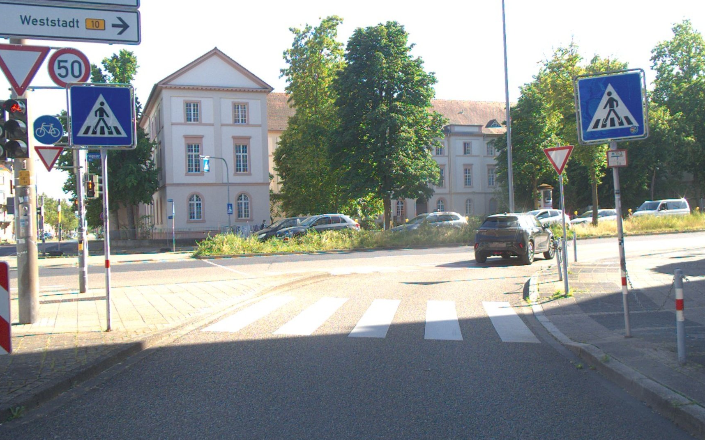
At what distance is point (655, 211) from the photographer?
155 ft

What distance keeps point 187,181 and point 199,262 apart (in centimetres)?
3297

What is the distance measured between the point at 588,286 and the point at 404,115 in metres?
37.9

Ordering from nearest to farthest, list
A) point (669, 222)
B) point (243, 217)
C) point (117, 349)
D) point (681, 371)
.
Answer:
point (681, 371) < point (117, 349) < point (669, 222) < point (243, 217)

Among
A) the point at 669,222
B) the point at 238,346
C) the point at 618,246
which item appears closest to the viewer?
the point at 238,346

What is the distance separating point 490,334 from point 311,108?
51.8 m

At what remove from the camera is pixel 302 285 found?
584 inches

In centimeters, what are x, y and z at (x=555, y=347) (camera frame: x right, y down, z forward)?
(250, 149, 816)

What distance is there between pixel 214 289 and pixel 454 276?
626 cm

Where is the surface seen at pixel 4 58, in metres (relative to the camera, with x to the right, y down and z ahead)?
(-4.98, -2.20, 9.52)

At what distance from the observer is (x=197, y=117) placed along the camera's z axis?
6170 cm

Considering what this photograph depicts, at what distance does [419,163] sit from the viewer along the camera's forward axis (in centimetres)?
5093

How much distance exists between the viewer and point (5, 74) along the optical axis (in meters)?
9.51

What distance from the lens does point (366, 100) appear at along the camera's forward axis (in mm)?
51987

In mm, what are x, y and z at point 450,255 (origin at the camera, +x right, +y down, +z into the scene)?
(3697, 1285, 25069)

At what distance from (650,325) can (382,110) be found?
4185cm

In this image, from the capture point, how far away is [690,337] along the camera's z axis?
7656mm

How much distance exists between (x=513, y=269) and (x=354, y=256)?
7.79 m

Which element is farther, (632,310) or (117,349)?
(632,310)

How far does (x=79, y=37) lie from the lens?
31.9 feet

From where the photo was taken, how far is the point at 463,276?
1688 centimetres

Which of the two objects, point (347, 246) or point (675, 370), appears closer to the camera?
point (675, 370)

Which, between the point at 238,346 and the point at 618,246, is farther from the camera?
the point at 618,246
